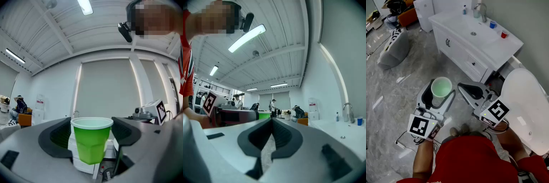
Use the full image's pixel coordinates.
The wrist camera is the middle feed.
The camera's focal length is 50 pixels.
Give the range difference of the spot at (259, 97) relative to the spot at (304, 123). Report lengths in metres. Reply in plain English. 3.75 m more distance.
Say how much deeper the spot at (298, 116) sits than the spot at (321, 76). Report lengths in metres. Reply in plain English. The spot at (298, 116) sits 1.15 m further back.
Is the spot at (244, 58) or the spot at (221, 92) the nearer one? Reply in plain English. The spot at (244, 58) is in front.
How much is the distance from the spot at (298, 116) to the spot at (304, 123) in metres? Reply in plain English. About 0.44 m apart.
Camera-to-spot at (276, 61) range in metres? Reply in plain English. The depth is 2.18 m.
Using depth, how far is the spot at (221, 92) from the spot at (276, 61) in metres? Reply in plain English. Best guess: 6.84 m.
